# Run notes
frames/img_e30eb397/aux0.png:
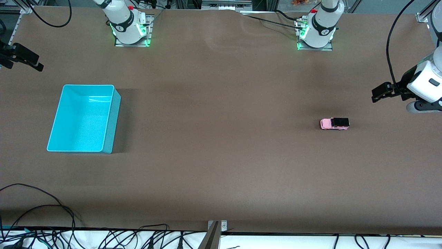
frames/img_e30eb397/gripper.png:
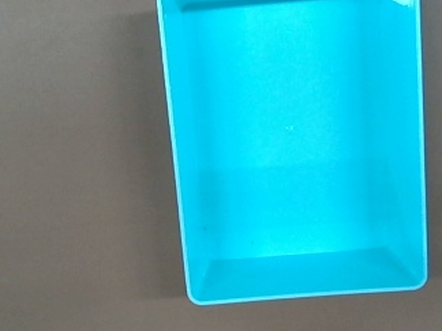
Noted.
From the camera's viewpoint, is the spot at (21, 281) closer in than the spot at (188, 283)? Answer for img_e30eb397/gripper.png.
no

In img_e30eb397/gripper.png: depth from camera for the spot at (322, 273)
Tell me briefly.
Close to 0.578 metres.

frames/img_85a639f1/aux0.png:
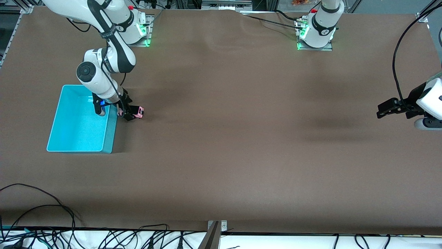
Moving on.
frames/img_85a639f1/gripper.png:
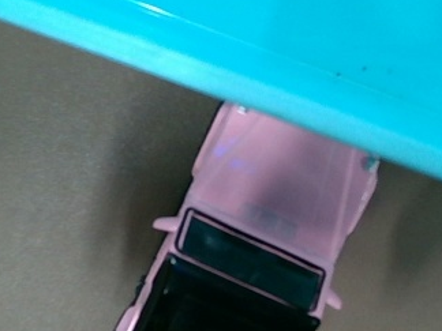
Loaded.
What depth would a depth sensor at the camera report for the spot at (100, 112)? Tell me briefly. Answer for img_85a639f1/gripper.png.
Around 0.176 metres.

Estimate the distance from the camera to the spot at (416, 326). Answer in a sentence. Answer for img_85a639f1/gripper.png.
It's roughly 0.184 metres from the lens.

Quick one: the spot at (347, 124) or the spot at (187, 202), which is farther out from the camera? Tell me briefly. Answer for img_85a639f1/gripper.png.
The spot at (187, 202).

